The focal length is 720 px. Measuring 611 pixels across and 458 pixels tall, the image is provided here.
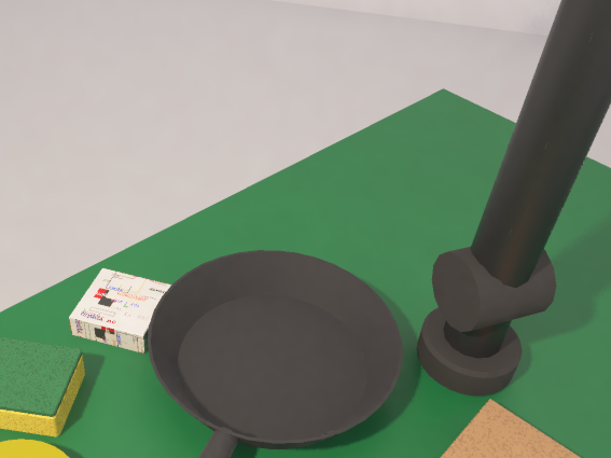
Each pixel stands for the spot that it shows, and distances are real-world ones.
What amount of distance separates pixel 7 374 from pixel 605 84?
0.532 metres

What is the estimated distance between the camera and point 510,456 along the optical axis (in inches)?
24.51

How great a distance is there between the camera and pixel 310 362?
27.77 inches

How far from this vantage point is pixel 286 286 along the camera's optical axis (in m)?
0.771

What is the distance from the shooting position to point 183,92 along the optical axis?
2652 millimetres

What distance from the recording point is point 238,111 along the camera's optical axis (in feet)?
8.465

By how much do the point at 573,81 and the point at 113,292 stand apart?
46.8 centimetres

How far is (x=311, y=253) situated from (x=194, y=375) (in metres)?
0.225

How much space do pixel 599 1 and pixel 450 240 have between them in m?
0.445

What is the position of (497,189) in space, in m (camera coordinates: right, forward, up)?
(0.155, 0.591, 0.032)

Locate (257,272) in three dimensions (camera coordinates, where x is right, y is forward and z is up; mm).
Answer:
(-52, 766, -46)

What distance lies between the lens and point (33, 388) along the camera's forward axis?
60.9 cm

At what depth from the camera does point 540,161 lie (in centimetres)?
54.6

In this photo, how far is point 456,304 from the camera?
0.654 meters

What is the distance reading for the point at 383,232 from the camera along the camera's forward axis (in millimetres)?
882

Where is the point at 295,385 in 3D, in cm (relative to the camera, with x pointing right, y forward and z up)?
(-0.9, 68.2, -14.9)

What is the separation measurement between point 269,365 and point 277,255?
0.126m
